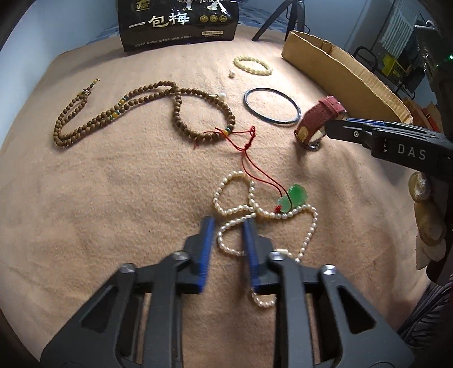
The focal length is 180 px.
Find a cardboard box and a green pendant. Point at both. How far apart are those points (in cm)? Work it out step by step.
Cardboard box: pixel (365, 97), depth: about 16.4 cm
Green pendant: pixel (297, 194), depth: about 13.6 cm
Difference in the image plane: about 18.1 cm
Depth difference = 16.4 - 13.6 = 2.8 cm
Distance = sqrt(difference in the image plane^2 + depth difference^2) = sqrt(18.1^2 + 2.8^2) = 18.3 cm
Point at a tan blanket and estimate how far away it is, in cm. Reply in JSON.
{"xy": [126, 194], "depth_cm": 12.0}
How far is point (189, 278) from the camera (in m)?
0.065
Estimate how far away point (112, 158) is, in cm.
13.2
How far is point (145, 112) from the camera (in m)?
0.161
